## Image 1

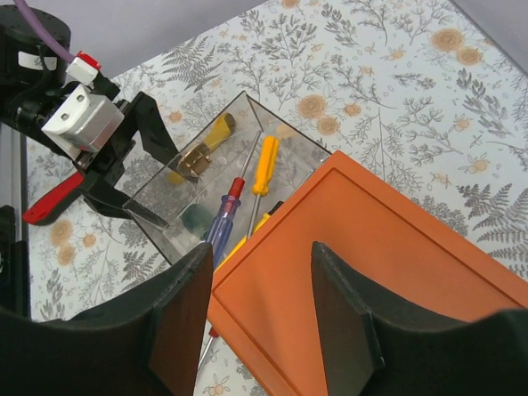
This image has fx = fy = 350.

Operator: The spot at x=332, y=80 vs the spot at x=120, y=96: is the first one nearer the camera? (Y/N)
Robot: Y
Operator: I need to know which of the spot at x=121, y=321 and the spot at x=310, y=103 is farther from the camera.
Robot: The spot at x=310, y=103
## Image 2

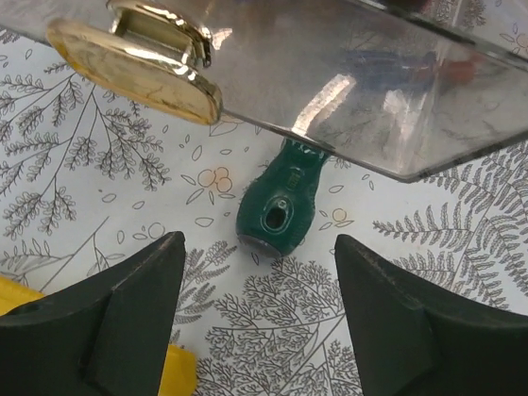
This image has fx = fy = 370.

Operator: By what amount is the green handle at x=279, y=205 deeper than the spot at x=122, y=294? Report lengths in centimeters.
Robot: Roughly 7.4 cm
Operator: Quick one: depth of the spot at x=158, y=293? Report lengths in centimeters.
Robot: Roughly 11.4 cm
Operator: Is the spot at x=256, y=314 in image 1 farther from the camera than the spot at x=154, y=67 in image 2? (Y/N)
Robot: Y
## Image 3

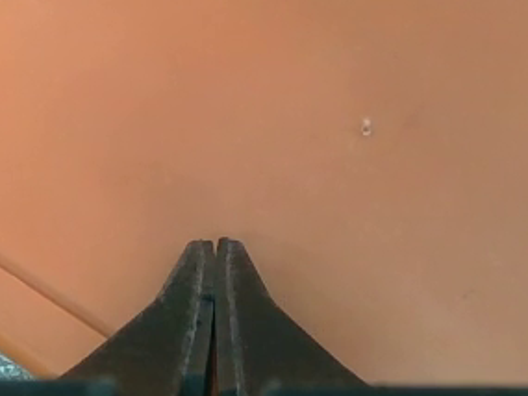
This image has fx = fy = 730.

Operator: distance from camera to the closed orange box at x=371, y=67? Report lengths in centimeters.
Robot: Roughly 15.8 cm
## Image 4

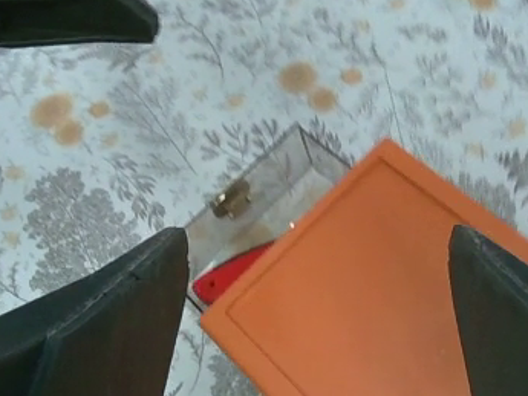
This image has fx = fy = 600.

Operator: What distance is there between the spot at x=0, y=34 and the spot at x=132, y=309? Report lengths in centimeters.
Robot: Roughly 23.3 cm
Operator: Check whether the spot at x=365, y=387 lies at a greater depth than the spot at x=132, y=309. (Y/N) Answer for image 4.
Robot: Y
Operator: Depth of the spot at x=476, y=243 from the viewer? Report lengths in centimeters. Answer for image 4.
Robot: Roughly 12.4 cm
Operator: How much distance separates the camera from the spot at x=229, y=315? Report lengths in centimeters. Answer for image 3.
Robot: Roughly 10.2 cm
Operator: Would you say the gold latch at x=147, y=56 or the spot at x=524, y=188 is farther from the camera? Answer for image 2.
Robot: The spot at x=524, y=188
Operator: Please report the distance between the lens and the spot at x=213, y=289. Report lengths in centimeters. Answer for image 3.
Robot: Roughly 11.5 cm
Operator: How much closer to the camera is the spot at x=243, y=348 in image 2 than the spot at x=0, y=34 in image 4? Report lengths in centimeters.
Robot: 11.4 cm
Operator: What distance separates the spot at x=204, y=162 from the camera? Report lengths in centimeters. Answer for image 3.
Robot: Roughly 15.5 cm
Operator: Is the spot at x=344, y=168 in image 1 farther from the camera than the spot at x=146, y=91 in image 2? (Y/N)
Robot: Y
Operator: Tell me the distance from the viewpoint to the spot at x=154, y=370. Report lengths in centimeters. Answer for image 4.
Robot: Roughly 12.3 cm
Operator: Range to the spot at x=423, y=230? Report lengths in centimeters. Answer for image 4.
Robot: Roughly 34.7 cm
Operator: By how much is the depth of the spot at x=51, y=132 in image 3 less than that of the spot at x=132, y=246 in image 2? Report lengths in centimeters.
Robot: 2.5 cm
